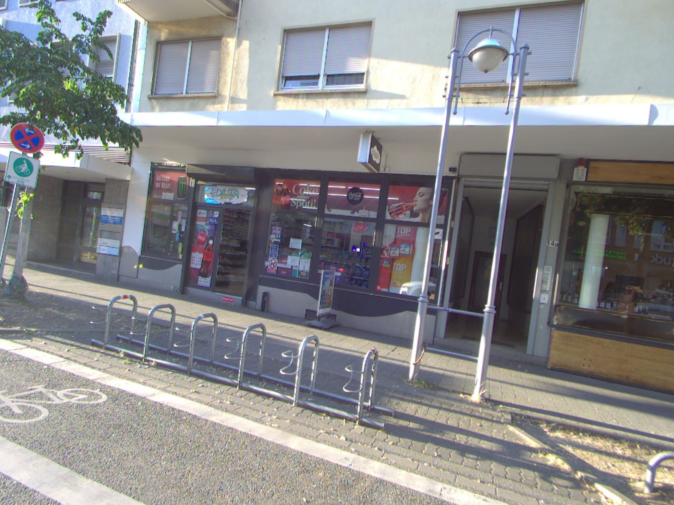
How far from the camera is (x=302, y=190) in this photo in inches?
374

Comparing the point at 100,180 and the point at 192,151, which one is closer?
the point at 192,151

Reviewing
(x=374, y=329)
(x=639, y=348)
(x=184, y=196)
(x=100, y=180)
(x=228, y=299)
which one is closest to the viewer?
(x=639, y=348)

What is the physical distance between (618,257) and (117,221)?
17239 millimetres

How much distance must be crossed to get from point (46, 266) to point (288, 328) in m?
9.11

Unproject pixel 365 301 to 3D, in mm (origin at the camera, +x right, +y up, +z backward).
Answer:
(590, -1009, -8852)

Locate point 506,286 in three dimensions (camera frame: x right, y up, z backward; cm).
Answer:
(523, -102, -1309)

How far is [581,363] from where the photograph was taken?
7.37 meters

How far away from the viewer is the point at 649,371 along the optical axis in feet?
23.1

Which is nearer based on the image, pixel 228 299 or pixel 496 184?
pixel 496 184

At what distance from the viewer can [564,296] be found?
9.25 m

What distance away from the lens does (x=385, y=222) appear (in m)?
8.77

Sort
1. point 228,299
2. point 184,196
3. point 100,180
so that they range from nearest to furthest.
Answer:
point 228,299 → point 184,196 → point 100,180

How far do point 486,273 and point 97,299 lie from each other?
11098 millimetres

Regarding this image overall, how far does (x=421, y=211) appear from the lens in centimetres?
853

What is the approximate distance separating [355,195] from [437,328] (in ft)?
10.4

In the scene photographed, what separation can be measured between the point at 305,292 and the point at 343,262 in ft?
4.76

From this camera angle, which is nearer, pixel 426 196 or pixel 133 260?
pixel 426 196

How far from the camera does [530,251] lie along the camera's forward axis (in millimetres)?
10535

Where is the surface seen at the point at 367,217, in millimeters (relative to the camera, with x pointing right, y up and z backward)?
(646, 711, -8908)

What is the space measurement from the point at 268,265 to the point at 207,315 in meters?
1.97

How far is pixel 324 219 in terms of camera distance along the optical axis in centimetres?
929

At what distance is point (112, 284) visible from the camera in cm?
1100
